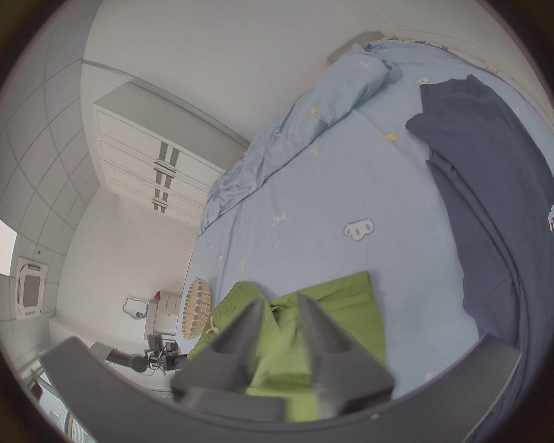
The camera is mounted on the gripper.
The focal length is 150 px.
how far past the point at (303, 172) is the point at (175, 212), depth-wise
Give it in centimeters. No need to be exact. Format: JSON
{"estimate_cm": 161}

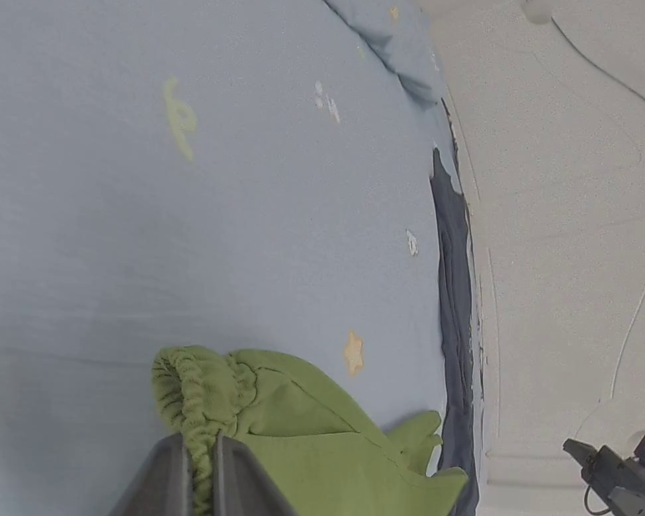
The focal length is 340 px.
how far past the point at (381, 421) is the point at (491, 126), depth-wise
Give it in centimeters. No need to be exact. Format: JSON
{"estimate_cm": 66}

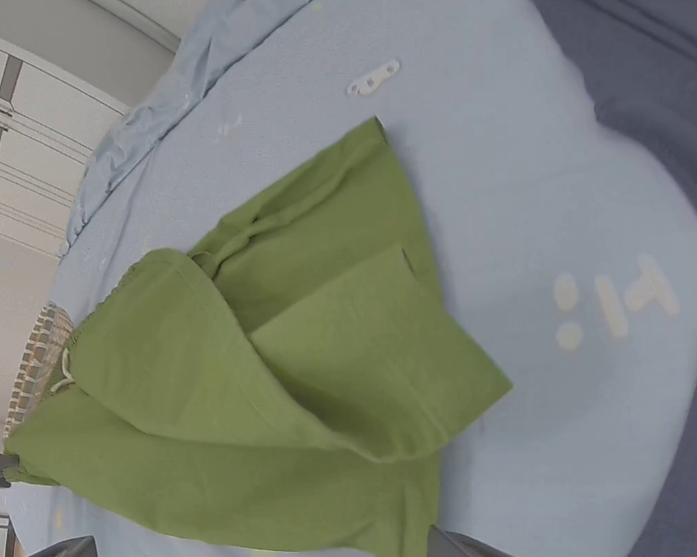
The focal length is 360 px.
how far past the point at (539, 247) is the point at (80, 431), depth-wise
Give it in centimeters. No need to be exact. Format: JSON
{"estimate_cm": 6}

